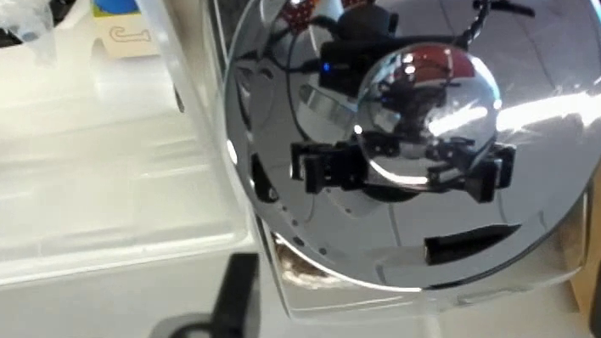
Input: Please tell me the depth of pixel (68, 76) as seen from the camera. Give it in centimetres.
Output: 39.5 centimetres
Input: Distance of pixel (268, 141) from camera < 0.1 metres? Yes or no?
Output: no
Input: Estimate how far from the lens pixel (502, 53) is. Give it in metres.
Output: 0.198 metres
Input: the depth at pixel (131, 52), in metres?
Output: 0.339 metres
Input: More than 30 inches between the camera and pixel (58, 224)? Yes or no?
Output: no
